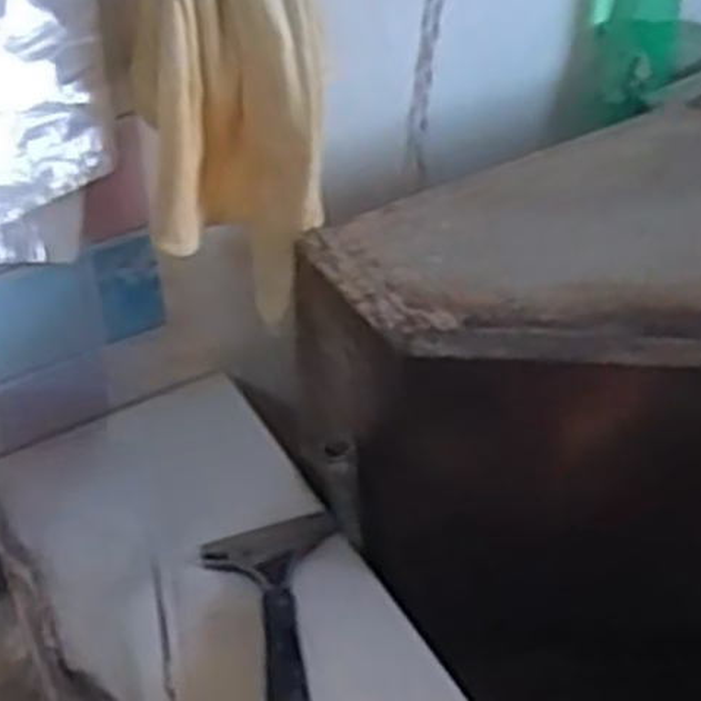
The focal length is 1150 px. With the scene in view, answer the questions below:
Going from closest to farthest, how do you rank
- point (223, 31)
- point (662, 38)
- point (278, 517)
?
point (223, 31), point (278, 517), point (662, 38)

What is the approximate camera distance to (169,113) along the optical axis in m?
0.75

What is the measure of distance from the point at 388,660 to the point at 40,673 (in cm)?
23.8

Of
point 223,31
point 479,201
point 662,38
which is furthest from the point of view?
point 662,38

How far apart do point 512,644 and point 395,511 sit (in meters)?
0.14

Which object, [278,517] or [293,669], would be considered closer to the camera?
[293,669]

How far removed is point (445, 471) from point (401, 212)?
0.610 ft

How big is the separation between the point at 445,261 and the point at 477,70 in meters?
0.27

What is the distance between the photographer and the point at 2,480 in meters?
0.94

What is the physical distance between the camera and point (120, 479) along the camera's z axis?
95.3 centimetres

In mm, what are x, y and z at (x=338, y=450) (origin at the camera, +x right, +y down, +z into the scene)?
(-9, 70, 833)

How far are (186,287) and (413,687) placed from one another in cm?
36.8

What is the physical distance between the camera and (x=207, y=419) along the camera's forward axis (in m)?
0.99

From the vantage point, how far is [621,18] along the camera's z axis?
3.343ft

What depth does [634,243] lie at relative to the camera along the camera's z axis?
0.78m

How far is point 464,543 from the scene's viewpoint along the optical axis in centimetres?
83.8

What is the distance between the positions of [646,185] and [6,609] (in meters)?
0.56

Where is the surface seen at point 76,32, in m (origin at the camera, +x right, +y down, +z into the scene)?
(-0.183, -0.212, 0.739)

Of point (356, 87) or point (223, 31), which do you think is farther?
point (356, 87)

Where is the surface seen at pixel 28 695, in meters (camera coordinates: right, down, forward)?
(-0.216, 0.229, 0.788)

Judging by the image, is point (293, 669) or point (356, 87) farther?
point (356, 87)

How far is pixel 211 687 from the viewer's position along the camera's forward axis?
79.1 cm

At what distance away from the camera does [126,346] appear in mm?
976
